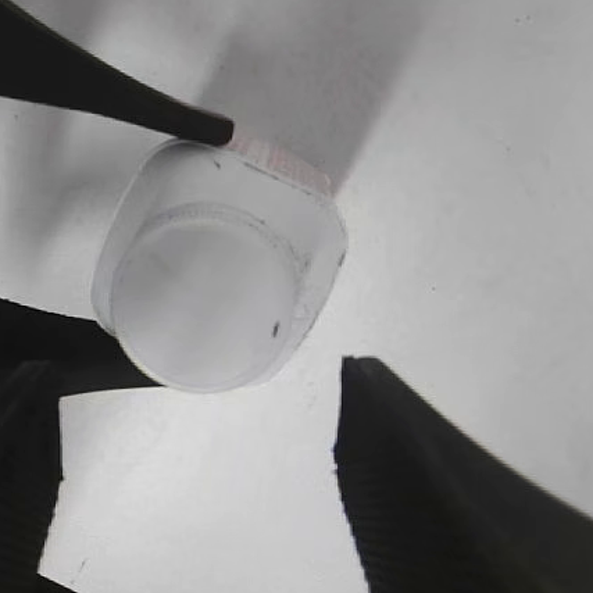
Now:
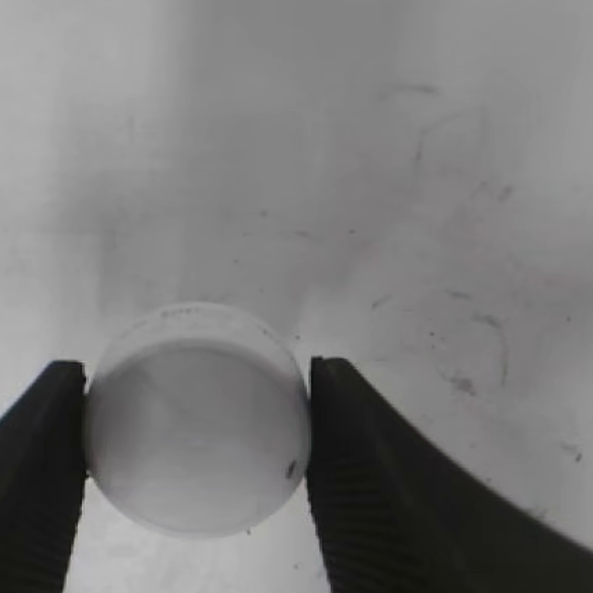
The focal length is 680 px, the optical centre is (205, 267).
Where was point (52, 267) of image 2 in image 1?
out of view
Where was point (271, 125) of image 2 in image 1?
out of view
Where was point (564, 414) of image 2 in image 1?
out of view
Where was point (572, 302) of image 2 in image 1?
out of view
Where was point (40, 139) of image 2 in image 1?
out of view
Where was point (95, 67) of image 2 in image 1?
out of view
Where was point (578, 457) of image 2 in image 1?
out of view
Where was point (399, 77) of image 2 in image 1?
out of view
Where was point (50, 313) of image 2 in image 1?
out of view
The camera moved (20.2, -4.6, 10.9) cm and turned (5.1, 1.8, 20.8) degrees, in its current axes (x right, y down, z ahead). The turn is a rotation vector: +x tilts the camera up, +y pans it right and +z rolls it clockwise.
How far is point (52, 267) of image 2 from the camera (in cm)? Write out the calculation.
Same point in image 1: out of view, so can't triangulate
Estimated depth ≈ 13.6 cm
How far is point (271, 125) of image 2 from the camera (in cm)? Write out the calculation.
Same point in image 1: out of view, so can't triangulate
Estimated depth ≈ 12.9 cm
